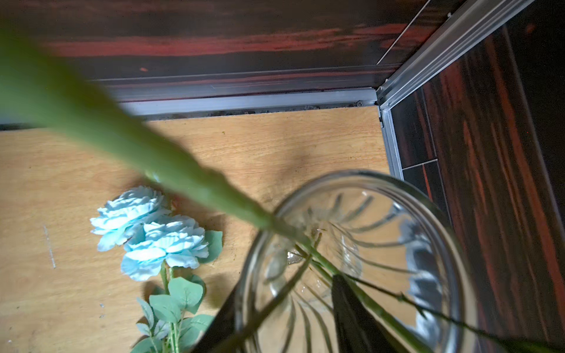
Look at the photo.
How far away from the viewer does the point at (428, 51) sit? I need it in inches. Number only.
10.1

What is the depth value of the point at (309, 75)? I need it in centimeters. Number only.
28.5

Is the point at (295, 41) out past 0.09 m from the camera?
Yep.

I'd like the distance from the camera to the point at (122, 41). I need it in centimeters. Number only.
18.6

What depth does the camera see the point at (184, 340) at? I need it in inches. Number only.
9.3

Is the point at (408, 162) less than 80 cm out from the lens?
Yep.

